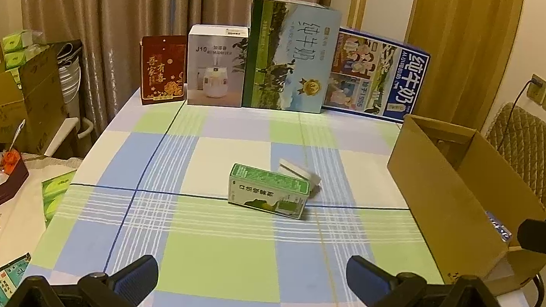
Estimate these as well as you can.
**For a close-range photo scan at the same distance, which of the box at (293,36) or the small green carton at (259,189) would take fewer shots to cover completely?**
The small green carton.

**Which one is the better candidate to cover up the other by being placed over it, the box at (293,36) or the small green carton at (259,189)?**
The box.

